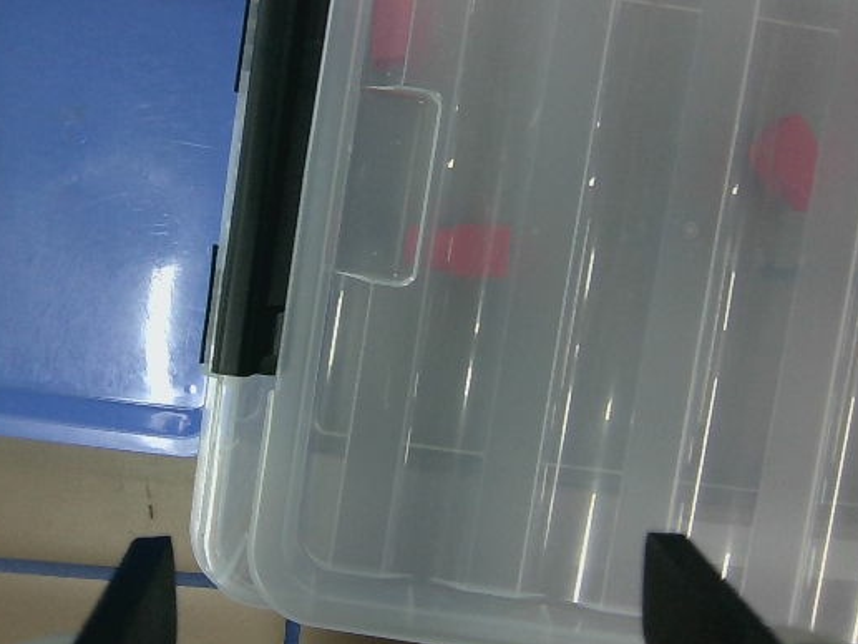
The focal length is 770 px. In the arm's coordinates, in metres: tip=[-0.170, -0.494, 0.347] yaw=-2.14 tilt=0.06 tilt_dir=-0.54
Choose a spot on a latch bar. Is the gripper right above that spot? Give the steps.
Latch bar: pixel (269, 165)
Where the gripper would land: (374, 328)
Gap right in the image ~ -0.049 m
Gap up in the image ~ 0.093 m
Image right, in the arm's axes = (cos(yaw), sin(yaw)) = (cos(-2.14), sin(-2.14)) = (-0.539, -0.842)
Image up, in the arm's axes = (-sin(yaw), cos(yaw)) = (0.842, -0.539)
Move = gap right * image right + gap up * image up = -0.049 * (-0.539, -0.842) + 0.093 * (0.842, -0.539) = (0.105, -0.009) m
Target = tip + move = (-0.170, -0.494) + (0.105, -0.009) = (-0.065, -0.503) m
Length of the move = sqrt(0.105**2 + (-0.009)**2) = 0.105 m
Lined up (within 0.02 m)? 0.105 >= 0.02, so no
